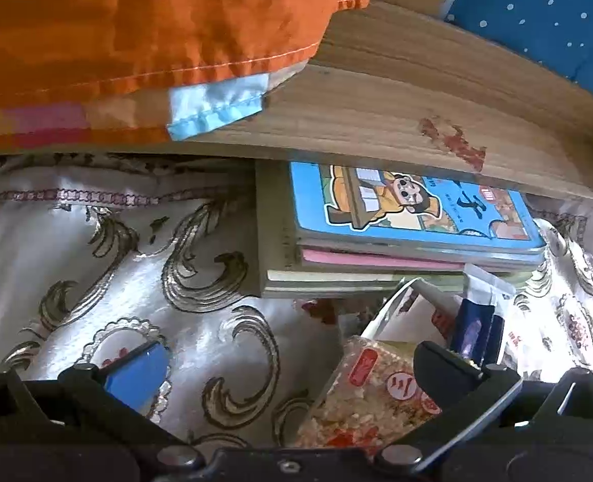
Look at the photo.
Query: What distance is the spot at pixel [91, 227] from the camera at, in cm? Roughly is fine. Just the number.
Result: 24
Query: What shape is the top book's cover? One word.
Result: Rectangular
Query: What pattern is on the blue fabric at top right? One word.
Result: Dots
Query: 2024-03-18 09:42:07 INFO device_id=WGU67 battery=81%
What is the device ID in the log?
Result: The device ID is WGU67.
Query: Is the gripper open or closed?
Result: It is open.
